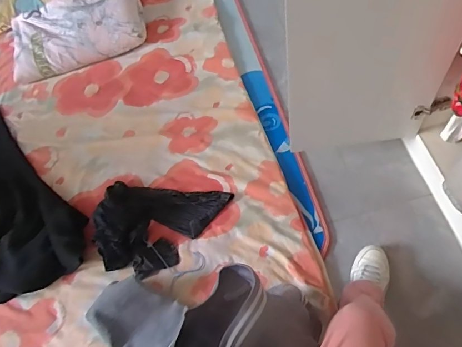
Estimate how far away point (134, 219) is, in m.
1.097
